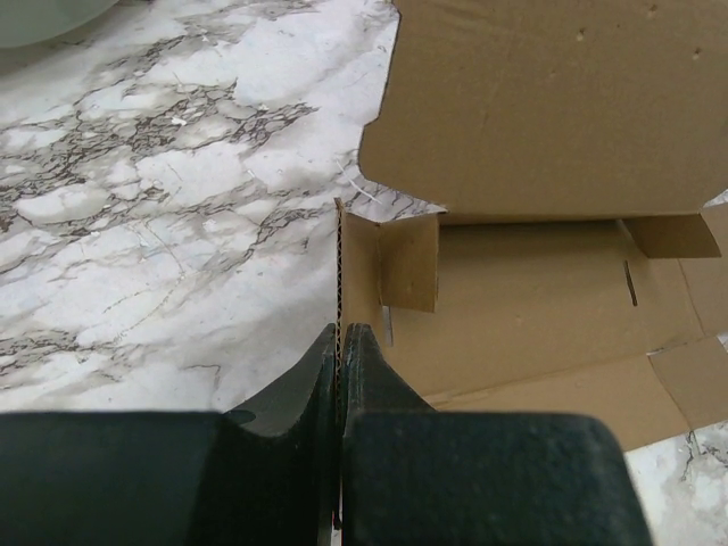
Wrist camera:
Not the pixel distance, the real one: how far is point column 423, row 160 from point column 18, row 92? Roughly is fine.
250 mm
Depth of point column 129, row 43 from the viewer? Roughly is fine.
292 mm
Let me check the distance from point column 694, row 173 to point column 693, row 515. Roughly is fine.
177 mm
